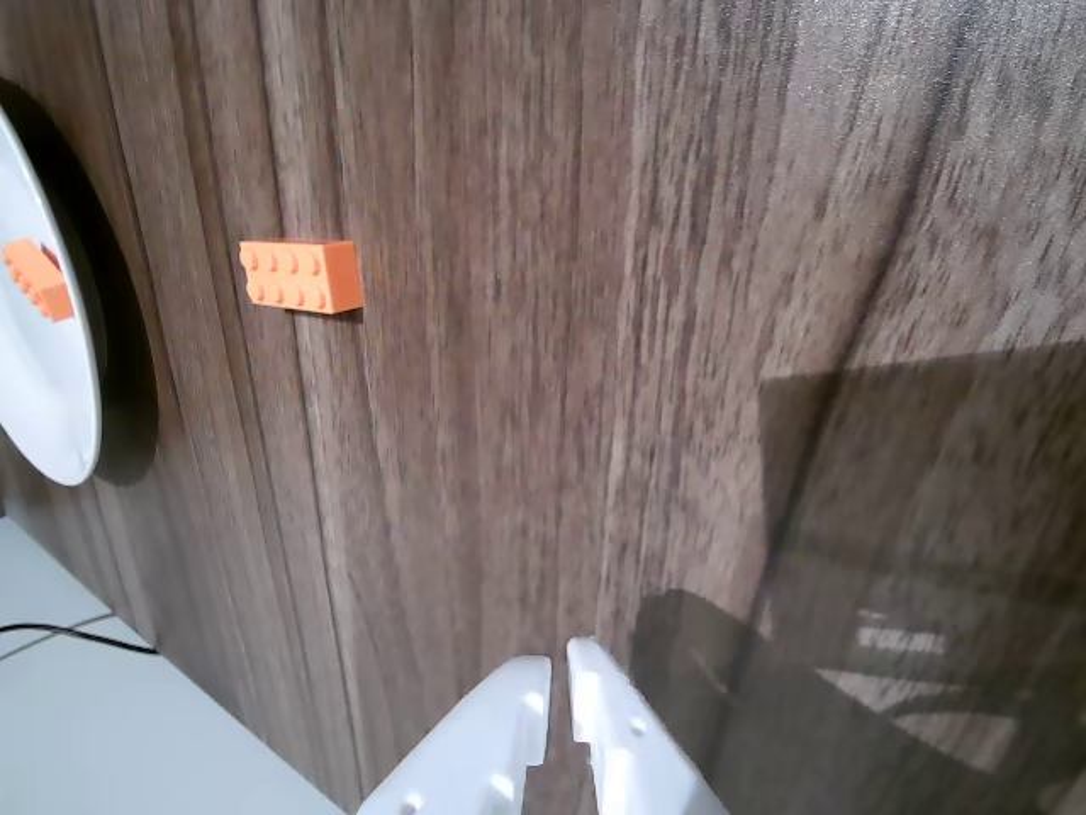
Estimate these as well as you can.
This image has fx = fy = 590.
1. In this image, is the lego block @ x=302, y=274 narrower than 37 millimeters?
Yep.
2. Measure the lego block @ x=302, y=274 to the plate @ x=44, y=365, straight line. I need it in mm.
It comes to 252 millimeters.
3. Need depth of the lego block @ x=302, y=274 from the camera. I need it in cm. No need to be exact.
15 centimeters from the camera.
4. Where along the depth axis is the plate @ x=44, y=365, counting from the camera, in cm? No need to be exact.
It's 32 centimeters away.
